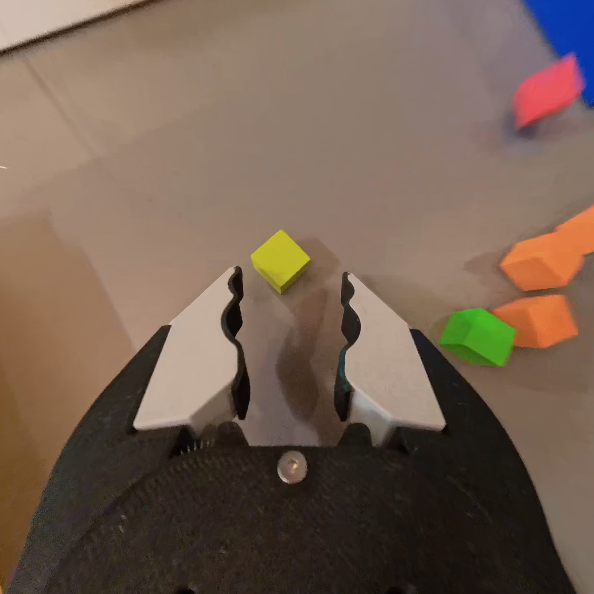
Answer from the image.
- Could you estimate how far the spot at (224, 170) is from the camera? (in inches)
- roughly 7.2 in
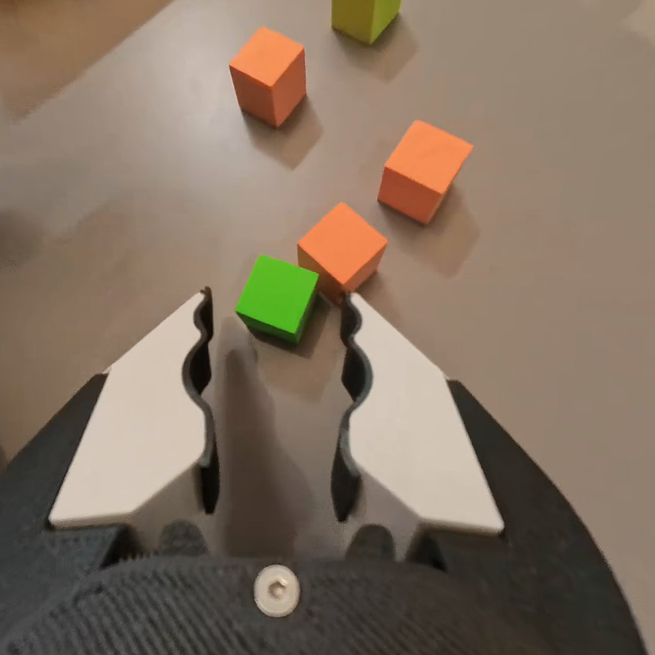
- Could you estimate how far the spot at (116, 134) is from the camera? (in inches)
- roughly 7.5 in
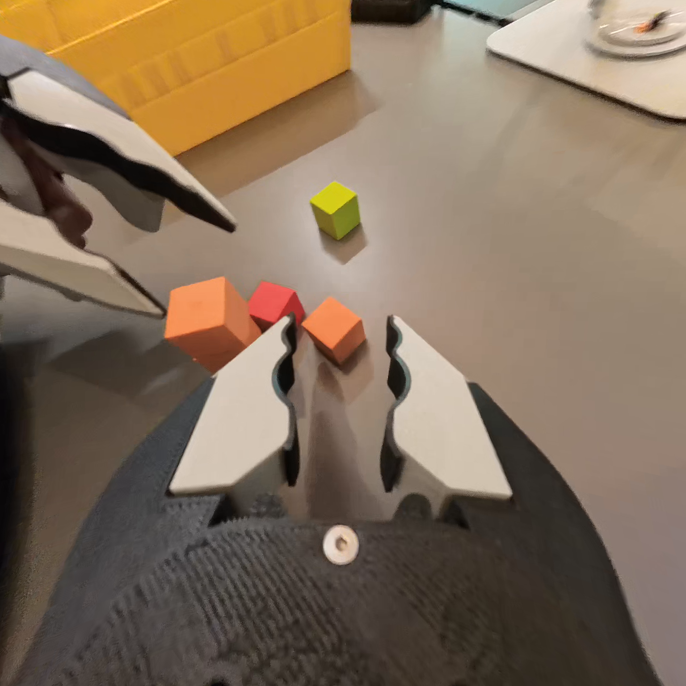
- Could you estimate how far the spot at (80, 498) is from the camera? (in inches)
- roughly 6.9 in
